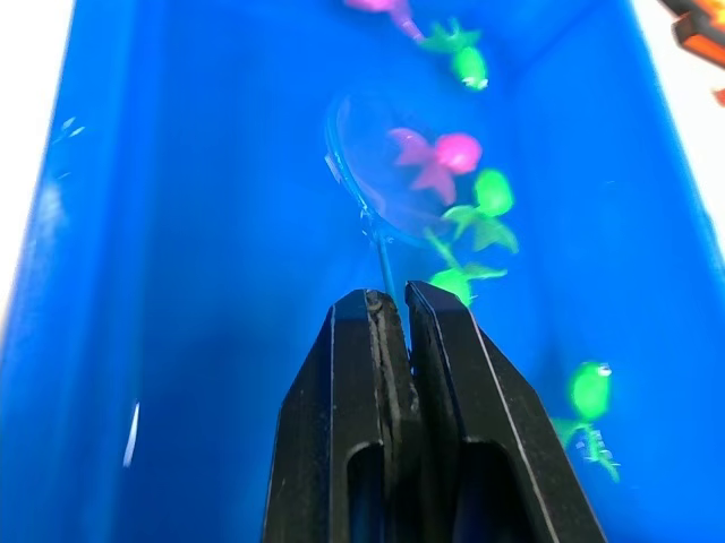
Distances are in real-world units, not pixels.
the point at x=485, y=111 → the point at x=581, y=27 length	2.1 in
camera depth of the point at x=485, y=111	8.6 in
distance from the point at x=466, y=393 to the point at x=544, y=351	5.6 in
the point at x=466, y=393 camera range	2.4 in
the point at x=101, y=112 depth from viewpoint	3.1 in
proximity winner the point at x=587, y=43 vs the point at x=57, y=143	the point at x=57, y=143
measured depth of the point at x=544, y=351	7.4 in
